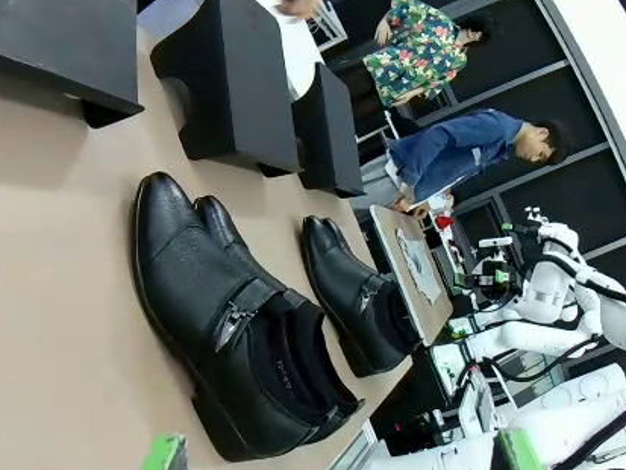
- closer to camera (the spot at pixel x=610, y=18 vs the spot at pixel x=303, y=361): the spot at pixel x=303, y=361
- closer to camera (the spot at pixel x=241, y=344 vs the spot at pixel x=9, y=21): the spot at pixel x=9, y=21
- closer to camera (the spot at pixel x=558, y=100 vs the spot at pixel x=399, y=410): the spot at pixel x=399, y=410
